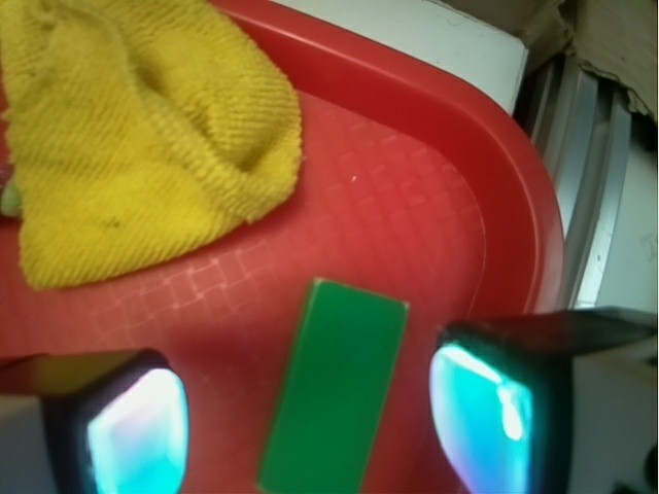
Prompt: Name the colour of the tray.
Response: Red.

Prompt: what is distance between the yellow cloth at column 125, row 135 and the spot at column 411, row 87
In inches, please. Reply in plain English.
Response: It's about 3.4 inches.

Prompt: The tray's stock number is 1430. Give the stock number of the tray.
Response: The tray's stock number is 1430.

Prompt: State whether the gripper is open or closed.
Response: It is open.

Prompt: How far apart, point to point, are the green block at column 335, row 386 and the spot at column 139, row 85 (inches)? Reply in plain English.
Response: Somewhere around 3.8 inches.

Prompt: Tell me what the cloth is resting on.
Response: The cloth is resting on a tray.

